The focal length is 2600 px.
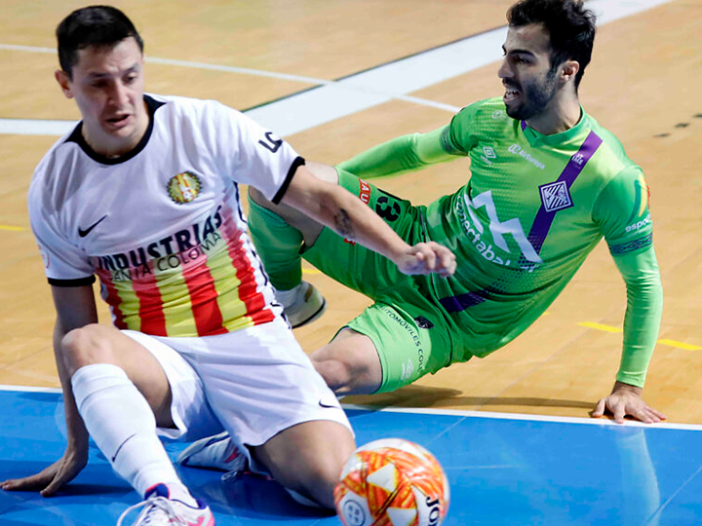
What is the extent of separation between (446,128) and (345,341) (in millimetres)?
1174

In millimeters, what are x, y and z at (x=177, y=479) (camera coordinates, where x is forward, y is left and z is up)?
(7505, 500, -627)

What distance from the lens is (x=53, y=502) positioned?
8.63 meters

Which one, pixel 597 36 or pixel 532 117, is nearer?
pixel 532 117

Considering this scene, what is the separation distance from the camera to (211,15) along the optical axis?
31661 millimetres

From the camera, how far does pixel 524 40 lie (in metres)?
9.72

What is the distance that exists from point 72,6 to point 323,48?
253 inches

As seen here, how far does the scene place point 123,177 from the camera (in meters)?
8.19

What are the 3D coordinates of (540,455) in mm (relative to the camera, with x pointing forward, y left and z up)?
(9334, -681, -692)

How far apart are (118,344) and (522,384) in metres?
3.05

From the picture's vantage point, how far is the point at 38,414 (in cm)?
1027

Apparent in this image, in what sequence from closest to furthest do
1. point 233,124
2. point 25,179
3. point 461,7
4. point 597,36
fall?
point 233,124 < point 25,179 < point 597,36 < point 461,7

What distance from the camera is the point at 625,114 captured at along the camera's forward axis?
20.6 metres

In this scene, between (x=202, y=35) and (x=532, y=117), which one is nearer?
(x=532, y=117)

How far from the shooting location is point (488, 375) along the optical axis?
11038 millimetres

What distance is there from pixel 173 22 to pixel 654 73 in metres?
8.78

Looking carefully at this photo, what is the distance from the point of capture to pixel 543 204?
9717 mm

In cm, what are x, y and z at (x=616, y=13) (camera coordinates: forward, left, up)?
(2988, -306, 288)

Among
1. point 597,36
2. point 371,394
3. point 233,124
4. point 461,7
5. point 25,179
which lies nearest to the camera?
point 233,124

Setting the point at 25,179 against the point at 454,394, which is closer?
the point at 454,394

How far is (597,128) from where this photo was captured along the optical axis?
31.9 feet

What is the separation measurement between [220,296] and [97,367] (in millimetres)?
1039

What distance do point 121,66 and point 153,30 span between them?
72.8 ft
